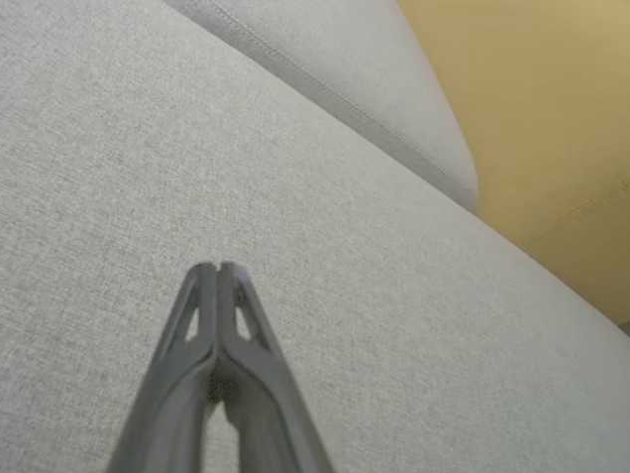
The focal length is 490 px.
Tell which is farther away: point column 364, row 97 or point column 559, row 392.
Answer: When point column 364, row 97 and point column 559, row 392 are compared by camera distance, the farther is point column 364, row 97.
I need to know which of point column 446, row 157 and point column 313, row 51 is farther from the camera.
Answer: In this photo, of point column 446, row 157 and point column 313, row 51, the more distant one is point column 446, row 157.
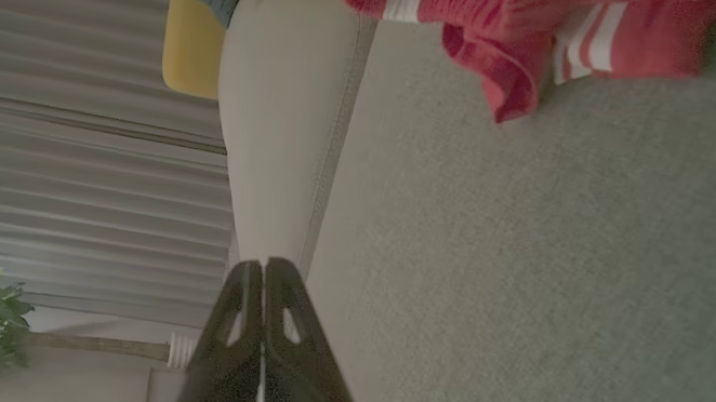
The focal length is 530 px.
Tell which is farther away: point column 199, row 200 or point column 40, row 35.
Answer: When point column 199, row 200 and point column 40, row 35 are compared by camera distance, the farther is point column 199, row 200.
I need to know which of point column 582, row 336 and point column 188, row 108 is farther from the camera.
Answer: In this photo, of point column 582, row 336 and point column 188, row 108, the more distant one is point column 188, row 108.
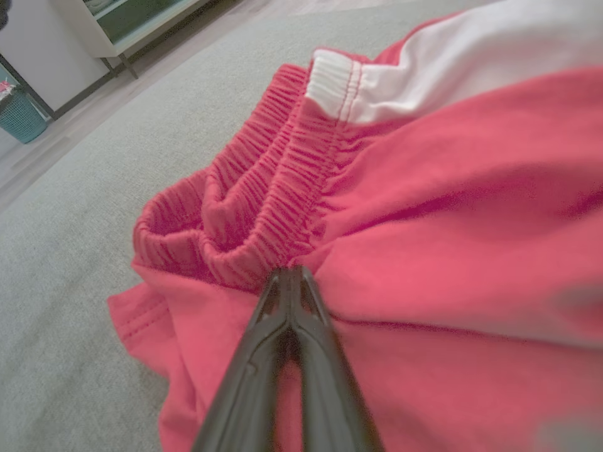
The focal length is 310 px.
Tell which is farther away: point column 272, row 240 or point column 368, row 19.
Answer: When point column 272, row 240 and point column 368, row 19 are compared by camera distance, the farther is point column 368, row 19.
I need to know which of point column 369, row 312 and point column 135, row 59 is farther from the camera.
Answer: In this photo, of point column 369, row 312 and point column 135, row 59, the more distant one is point column 135, row 59.
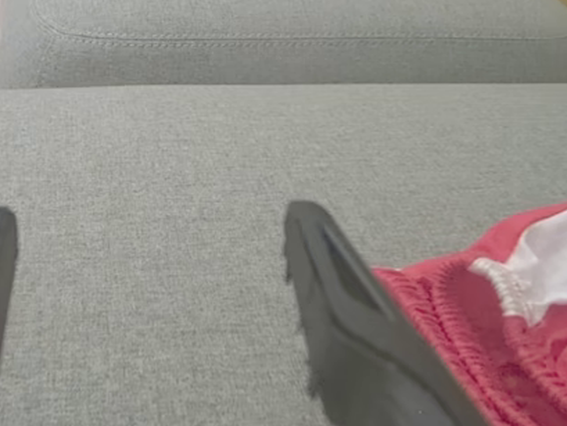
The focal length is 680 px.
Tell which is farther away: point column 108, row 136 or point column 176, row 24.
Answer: When point column 108, row 136 and point column 176, row 24 are compared by camera distance, the farther is point column 176, row 24.
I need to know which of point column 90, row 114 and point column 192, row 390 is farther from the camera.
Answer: In this photo, of point column 90, row 114 and point column 192, row 390, the more distant one is point column 90, row 114.
